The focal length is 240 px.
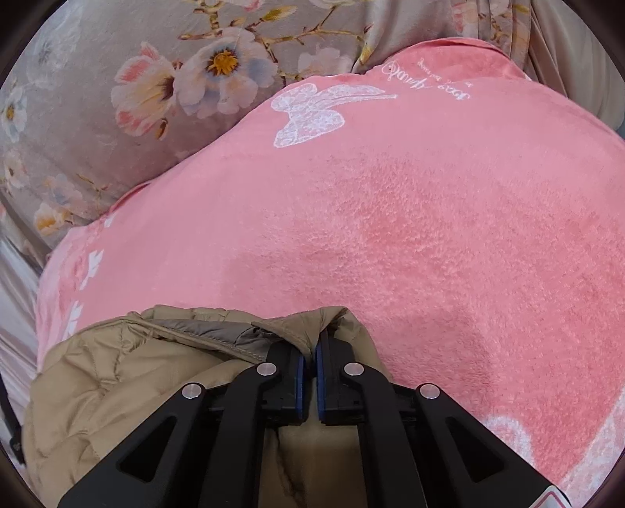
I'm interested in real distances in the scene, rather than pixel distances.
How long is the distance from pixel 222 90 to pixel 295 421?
571 mm

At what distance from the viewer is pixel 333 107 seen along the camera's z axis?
1.062 feet

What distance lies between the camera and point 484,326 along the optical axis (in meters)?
0.096

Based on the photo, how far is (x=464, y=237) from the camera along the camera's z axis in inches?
5.12

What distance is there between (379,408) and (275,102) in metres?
0.556

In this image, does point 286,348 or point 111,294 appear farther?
point 111,294

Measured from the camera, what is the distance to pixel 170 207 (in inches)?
13.17

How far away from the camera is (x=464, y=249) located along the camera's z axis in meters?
0.125

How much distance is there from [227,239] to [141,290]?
0.492 feet

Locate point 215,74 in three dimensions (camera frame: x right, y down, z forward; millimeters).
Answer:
(-205, -389, 360)

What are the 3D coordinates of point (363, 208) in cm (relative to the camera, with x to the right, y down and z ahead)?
(3.7, -4.0, 17.5)

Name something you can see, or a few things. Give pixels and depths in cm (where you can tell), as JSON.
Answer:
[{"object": "jacket", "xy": [117, 383]}, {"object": "pink blanket", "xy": [430, 235], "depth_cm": 14.0}]

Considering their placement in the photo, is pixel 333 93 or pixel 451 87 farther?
pixel 333 93

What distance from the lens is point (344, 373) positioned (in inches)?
3.08

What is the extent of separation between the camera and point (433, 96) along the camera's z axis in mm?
267

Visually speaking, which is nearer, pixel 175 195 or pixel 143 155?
pixel 175 195

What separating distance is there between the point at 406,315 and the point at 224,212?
220 millimetres

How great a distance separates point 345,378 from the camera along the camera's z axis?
0.076 metres
